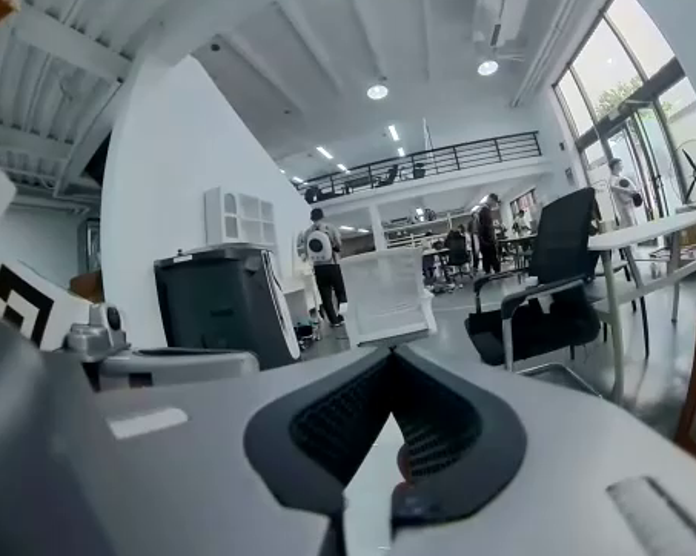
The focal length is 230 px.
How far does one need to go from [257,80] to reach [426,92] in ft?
13.600

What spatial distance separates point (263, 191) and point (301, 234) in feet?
3.716

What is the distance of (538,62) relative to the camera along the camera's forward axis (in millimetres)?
2249

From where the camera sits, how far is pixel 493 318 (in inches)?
38.95

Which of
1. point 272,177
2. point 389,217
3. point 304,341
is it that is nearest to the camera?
point 304,341

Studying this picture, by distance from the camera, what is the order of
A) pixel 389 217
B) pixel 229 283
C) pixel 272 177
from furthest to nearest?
1. pixel 389 217
2. pixel 272 177
3. pixel 229 283

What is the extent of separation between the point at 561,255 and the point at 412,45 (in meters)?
5.383

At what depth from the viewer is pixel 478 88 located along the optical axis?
394.3cm

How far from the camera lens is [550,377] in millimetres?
915

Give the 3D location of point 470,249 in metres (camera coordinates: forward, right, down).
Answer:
(4.494, 2.632, -0.552)

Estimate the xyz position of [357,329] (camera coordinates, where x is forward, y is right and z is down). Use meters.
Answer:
(1.260, 0.046, 0.277)

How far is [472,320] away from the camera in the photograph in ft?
3.411

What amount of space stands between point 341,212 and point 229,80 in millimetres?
4247

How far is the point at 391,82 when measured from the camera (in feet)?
13.963

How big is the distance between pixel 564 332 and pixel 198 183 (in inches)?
124.27

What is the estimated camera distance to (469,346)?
64.28 inches

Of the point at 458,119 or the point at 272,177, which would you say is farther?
the point at 458,119

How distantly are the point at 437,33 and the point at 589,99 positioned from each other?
10.943 feet

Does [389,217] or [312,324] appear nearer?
[312,324]

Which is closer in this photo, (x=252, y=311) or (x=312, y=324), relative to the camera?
(x=252, y=311)

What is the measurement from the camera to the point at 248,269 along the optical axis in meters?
1.218

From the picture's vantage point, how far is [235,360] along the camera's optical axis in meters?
0.143

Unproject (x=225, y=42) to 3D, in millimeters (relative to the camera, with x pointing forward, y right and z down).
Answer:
(2901, -2663, -4281)
